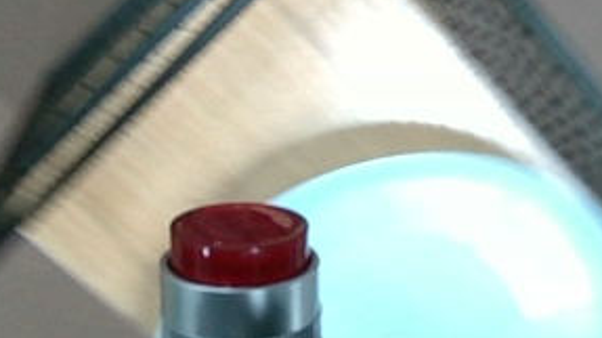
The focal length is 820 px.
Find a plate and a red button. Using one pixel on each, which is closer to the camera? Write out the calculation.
Plate: pixel (487, 299), depth ≈ 30.2 cm
Red button: pixel (227, 242), depth ≈ 12.8 cm
Compare the depths: 12.8 < 30.2
Closer to the camera: red button
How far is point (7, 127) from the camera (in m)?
0.423
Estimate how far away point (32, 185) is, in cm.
26.1
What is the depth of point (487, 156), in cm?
29.0
